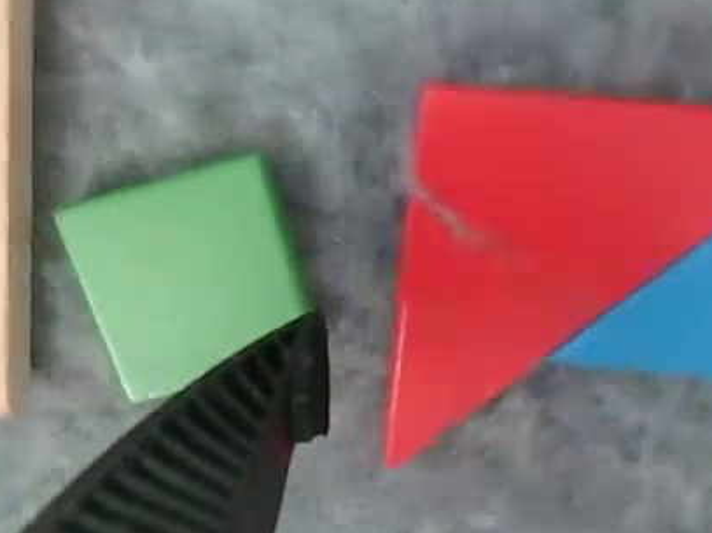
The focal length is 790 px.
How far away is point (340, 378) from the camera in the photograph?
151 mm

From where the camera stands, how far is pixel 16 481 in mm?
161

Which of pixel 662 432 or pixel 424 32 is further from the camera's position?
pixel 662 432

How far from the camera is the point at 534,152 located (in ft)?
0.405

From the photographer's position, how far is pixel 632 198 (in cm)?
12.4

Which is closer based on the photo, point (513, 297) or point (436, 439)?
point (513, 297)

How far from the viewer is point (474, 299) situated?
13.2 centimetres

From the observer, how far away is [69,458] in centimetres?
15.9

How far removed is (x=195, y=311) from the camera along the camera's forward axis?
0.450 ft

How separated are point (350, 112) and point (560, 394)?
0.065 metres

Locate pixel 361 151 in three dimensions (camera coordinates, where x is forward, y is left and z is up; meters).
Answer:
(0.137, -0.001, 0.020)

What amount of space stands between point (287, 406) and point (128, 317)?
4.1cm

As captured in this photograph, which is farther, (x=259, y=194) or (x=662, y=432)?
(x=662, y=432)

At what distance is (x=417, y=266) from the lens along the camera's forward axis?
0.429ft

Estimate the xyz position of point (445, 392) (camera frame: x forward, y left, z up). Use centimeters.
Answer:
(13.7, -1.5, -2.1)

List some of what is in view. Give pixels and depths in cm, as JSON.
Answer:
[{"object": "green square", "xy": [181, 273], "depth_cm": 13.5}, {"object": "red triangle", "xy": [550, 226], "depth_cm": 12.7}]

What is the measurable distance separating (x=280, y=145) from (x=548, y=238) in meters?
0.048

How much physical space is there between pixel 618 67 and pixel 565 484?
80 millimetres
